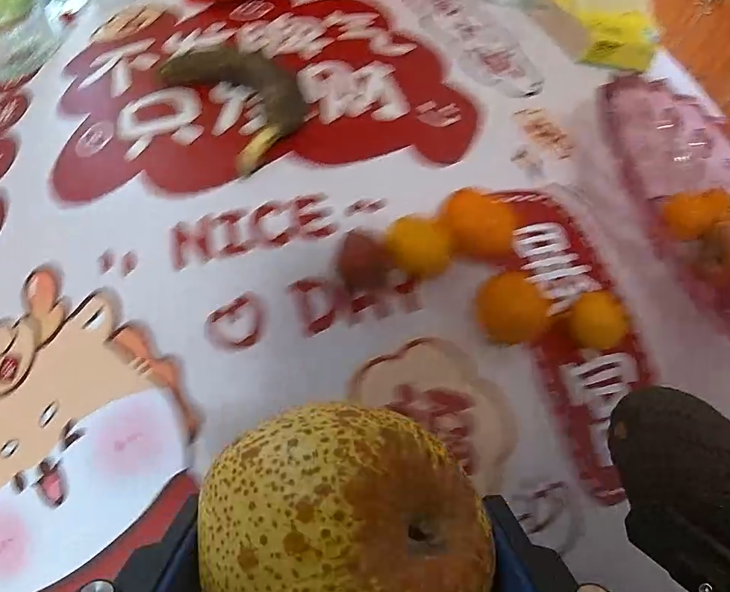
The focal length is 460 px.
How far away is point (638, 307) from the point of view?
0.280 m

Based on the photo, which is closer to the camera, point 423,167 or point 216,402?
point 216,402

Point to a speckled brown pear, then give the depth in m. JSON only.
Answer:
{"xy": [345, 552], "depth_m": 0.069}

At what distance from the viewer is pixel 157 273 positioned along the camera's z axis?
23.8 centimetres

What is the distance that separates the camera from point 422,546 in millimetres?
77

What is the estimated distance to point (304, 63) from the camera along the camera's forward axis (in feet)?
1.129

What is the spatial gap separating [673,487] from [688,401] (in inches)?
1.18

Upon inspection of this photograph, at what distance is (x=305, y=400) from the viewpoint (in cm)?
21.7

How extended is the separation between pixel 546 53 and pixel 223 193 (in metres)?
0.382

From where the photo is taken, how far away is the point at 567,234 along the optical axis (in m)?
0.297

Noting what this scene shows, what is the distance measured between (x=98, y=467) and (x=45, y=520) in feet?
0.141

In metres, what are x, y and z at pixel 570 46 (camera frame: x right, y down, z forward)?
(0.230, -0.293, 0.428)

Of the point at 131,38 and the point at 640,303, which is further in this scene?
the point at 131,38

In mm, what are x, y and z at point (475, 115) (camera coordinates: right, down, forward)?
(87, -146, 340)

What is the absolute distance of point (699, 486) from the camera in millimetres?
109

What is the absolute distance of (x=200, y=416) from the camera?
0.673ft

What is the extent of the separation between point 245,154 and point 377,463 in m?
0.237

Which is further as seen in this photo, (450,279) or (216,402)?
(450,279)
